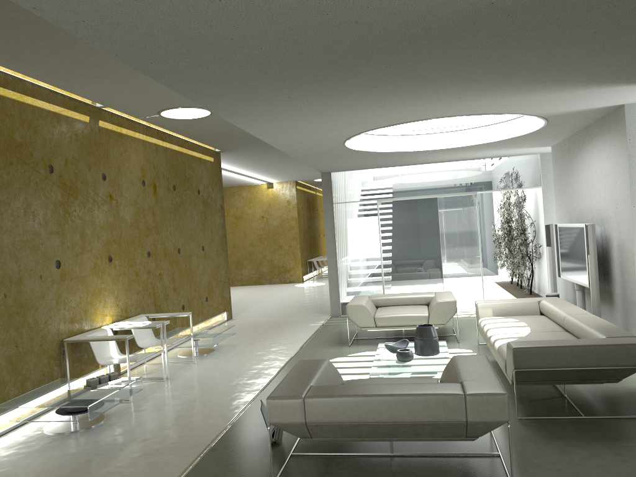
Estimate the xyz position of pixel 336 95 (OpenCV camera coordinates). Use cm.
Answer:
(15, -117, 450)

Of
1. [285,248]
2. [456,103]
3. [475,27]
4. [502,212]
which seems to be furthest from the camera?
[285,248]

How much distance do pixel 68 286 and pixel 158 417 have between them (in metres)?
1.85

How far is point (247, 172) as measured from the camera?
47.6 feet

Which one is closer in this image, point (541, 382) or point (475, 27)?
point (475, 27)

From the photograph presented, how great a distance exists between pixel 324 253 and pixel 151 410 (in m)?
17.2

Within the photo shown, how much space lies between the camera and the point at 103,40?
2.95m

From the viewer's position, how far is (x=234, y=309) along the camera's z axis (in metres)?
12.3

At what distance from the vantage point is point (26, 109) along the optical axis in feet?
17.9

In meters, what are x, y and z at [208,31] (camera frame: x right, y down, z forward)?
(-0.58, -1.10, 2.94)

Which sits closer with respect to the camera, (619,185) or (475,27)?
(475,27)

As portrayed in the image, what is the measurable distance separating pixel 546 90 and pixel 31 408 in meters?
5.44

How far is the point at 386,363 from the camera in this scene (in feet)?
18.5

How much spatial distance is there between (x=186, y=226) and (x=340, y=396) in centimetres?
622

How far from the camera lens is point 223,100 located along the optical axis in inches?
173

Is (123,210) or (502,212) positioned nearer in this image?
(123,210)

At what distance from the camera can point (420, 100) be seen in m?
4.90

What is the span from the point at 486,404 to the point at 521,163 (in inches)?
289

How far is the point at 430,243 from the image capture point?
9975mm

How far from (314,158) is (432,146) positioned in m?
1.75

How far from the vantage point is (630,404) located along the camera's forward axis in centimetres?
452

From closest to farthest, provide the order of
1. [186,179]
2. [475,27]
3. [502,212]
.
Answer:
[475,27]
[186,179]
[502,212]

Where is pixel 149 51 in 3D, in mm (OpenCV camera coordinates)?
(-972, -1076, 3176)
